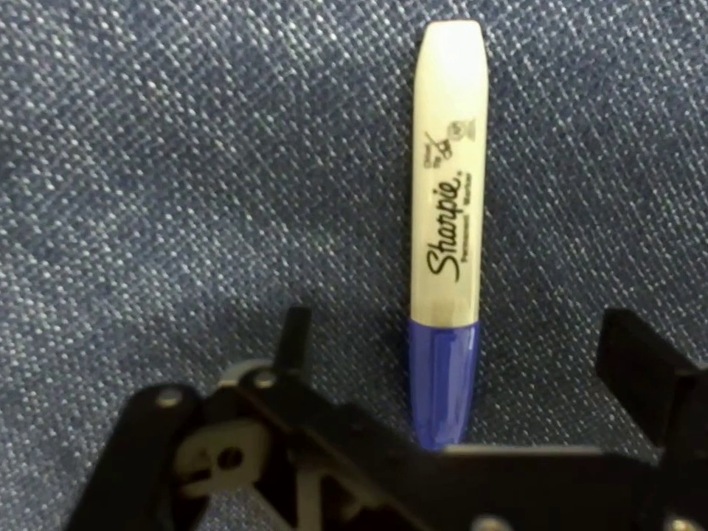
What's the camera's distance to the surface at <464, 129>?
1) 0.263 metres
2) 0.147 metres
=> 2
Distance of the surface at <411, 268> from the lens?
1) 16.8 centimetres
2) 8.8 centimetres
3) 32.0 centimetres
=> 1
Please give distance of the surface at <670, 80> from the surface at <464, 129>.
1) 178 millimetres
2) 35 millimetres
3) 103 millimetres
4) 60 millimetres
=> 4
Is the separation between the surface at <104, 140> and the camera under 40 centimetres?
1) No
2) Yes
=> 2
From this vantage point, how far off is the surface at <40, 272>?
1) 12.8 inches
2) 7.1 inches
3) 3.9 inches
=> 2
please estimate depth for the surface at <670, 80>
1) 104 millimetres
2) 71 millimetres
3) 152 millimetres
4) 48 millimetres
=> 3
